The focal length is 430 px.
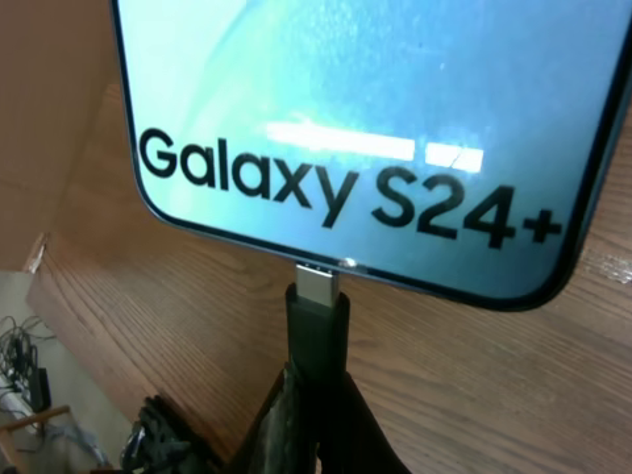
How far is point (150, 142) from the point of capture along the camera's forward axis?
0.077m

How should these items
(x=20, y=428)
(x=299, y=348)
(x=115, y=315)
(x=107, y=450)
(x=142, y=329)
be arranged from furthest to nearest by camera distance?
(x=20, y=428) > (x=107, y=450) > (x=115, y=315) > (x=142, y=329) > (x=299, y=348)

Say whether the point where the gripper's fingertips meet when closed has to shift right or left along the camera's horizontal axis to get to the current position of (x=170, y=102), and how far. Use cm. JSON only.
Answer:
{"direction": "left", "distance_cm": 2.7}

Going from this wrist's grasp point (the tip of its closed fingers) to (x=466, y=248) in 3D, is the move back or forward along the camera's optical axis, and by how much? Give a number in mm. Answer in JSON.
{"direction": "back", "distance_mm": 34}

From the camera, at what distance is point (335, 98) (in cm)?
6.1

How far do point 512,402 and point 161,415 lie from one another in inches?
15.67

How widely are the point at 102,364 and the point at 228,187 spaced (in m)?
0.657

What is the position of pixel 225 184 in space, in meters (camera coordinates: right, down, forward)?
(-0.015, -0.009, 0.073)

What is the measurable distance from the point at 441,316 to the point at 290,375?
314 millimetres

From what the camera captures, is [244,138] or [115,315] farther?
[115,315]

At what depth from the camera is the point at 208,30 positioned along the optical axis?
0.065m

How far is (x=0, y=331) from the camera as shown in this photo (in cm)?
264.6

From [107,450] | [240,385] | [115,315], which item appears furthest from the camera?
[107,450]

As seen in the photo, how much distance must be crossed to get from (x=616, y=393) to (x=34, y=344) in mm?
2804

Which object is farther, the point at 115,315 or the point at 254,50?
the point at 115,315

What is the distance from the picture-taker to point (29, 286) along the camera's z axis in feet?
2.561

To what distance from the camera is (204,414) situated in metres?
0.504

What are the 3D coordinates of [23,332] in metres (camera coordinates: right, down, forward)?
(-1.695, 0.552, 2.496)

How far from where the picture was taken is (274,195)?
0.231 feet

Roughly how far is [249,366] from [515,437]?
276mm

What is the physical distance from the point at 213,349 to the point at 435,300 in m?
0.275

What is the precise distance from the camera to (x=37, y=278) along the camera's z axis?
2.532 ft

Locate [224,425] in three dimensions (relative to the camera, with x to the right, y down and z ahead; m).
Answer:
(-0.103, 0.214, 0.485)

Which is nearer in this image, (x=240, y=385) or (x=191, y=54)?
(x=191, y=54)

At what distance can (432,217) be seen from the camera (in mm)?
61

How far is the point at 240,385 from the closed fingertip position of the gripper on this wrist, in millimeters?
419

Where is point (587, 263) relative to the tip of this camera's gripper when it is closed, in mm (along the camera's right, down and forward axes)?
(207, -14, 226)
